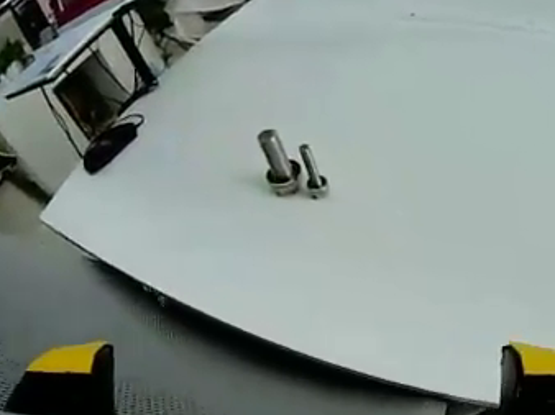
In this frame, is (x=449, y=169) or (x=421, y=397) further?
(x=449, y=169)

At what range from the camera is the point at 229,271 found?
0.315 metres

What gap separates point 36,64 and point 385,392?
92.4 centimetres

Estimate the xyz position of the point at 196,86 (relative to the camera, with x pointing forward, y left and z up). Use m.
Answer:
(0.588, 0.148, 0.218)

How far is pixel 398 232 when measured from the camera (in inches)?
11.15

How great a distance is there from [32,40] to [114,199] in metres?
4.589

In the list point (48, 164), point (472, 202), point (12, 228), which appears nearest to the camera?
point (472, 202)

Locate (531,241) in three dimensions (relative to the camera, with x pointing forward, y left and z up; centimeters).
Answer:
(23.1, -20.9, -3.0)

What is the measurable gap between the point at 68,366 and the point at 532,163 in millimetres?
380

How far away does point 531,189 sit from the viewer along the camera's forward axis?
258 mm

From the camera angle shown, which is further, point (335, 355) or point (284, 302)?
point (284, 302)

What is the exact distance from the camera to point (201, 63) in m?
0.656

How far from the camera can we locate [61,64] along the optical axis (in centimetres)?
51.2

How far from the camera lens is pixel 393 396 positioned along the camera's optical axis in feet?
0.680

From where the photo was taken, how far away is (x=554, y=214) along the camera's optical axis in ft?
0.773

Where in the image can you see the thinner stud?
[312, 171]

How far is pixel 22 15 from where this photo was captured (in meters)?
3.044

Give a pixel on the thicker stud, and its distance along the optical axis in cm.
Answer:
(275, 161), 32.5 cm

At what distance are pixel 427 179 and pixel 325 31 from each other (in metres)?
0.406
